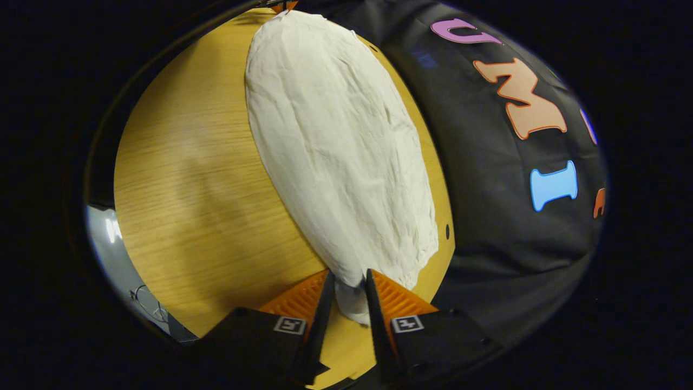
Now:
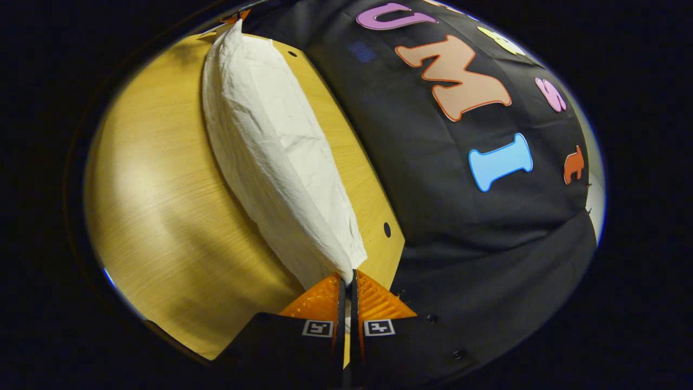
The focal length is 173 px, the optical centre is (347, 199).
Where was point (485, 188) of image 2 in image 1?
[538, 208]
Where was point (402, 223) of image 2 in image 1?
[457, 229]
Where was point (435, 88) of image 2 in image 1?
[508, 105]
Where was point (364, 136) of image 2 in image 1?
[441, 138]
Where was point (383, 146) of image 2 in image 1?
[457, 151]
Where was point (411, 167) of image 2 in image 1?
[479, 175]
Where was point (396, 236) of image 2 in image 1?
[451, 240]
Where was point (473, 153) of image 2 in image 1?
[534, 172]
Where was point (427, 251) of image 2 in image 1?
[472, 261]
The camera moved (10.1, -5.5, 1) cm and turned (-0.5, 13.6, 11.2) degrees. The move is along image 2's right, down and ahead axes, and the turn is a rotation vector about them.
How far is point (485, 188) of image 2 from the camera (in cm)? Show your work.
In image 1: (538, 208)
Lens distortion: too large to triangulate
Estimated depth ≈ 51.0 cm
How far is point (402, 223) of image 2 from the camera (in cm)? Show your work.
In image 1: (457, 229)
Lens distortion: too large to triangulate
Estimated depth ≈ 73.4 cm
